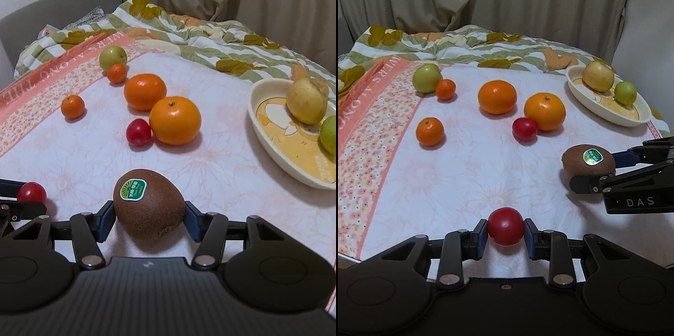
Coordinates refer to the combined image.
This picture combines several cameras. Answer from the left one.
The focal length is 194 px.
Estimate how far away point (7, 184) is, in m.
0.156
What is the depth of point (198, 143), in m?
0.223
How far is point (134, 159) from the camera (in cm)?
21.9
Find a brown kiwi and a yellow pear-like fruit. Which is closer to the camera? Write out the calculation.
Brown kiwi: pixel (149, 204), depth ≈ 11.9 cm
Yellow pear-like fruit: pixel (306, 102), depth ≈ 18.7 cm
Depths: 11.9 < 18.7
Answer: brown kiwi
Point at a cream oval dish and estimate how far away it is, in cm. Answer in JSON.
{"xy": [272, 144], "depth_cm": 16.8}
